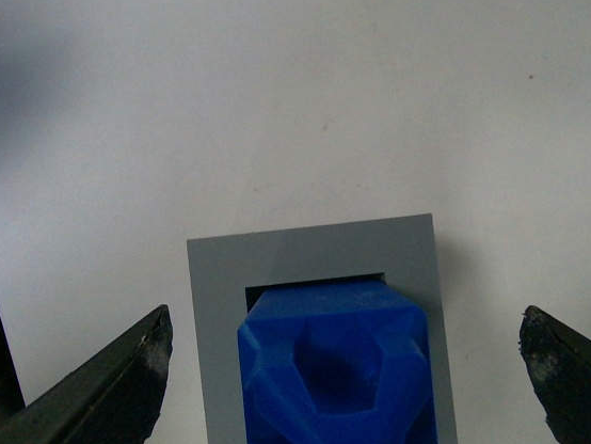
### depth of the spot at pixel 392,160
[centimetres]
23.6 cm.

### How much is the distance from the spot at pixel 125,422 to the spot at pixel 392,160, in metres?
0.193 m.

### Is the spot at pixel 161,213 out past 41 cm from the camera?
No.

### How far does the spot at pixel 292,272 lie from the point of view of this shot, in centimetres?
15.2 cm.

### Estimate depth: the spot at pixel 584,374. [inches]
3.1 in.

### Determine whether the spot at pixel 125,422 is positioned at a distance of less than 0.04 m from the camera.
No.

